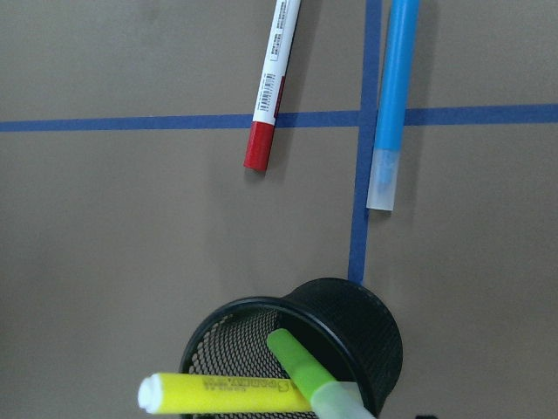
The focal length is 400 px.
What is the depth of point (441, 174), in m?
0.231
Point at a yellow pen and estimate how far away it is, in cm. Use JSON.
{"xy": [227, 395], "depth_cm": 16.1}
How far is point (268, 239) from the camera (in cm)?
27.4
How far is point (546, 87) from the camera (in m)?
0.211
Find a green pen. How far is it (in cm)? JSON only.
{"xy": [300, 361], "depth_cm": 18.8}
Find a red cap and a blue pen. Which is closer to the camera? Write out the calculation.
Red cap: at (260, 146), depth ≈ 26.7 cm
Blue pen: at (397, 78), depth ≈ 23.0 cm
Comparison: 23.0 < 26.7
Answer: blue pen
